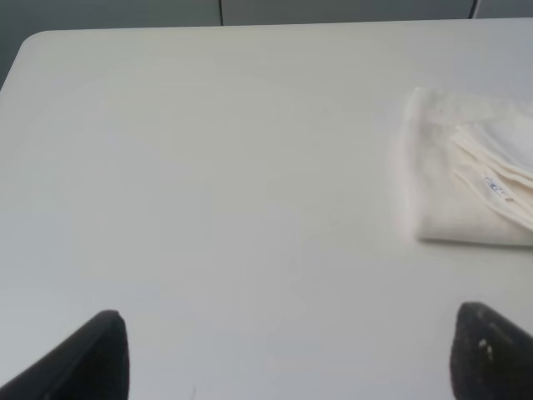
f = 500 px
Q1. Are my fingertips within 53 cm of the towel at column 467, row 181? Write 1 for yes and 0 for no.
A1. 1

